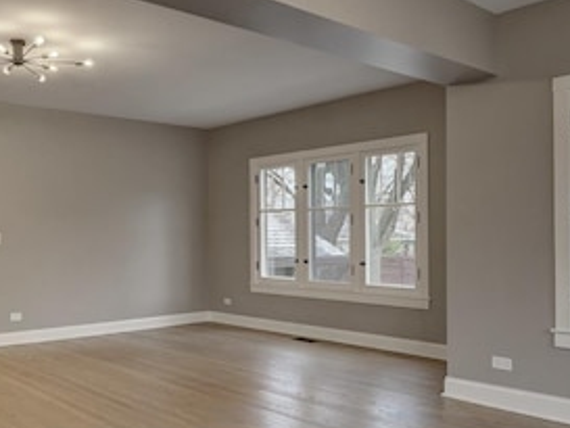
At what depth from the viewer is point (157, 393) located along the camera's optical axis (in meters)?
4.70

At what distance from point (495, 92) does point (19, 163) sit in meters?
5.07

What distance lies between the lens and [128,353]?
6.22m

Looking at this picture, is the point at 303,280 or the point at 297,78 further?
the point at 303,280

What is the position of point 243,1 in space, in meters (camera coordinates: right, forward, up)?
(-0.22, 2.94, 1.03)

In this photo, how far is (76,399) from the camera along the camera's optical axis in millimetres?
4420

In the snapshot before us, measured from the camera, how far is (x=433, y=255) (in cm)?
650

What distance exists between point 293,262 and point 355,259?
3.29ft

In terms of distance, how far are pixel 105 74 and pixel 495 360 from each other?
13.5 feet

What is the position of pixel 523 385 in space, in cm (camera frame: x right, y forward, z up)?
(165, 460, -124)

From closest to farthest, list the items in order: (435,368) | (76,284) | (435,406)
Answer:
(435,406), (435,368), (76,284)

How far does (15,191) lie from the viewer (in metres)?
6.65

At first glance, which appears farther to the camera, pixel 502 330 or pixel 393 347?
pixel 393 347

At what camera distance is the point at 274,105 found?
739cm

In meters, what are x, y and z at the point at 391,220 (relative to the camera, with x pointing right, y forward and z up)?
(1.12, 6.95, -0.08)

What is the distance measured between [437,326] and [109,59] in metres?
4.16

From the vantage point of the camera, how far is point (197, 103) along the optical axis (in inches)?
276

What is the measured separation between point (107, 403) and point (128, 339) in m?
2.80

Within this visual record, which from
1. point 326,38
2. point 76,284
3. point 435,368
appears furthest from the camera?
point 76,284

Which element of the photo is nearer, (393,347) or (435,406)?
(435,406)

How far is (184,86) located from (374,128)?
87.2 inches

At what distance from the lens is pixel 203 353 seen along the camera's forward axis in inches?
251

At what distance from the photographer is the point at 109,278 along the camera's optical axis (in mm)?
7556
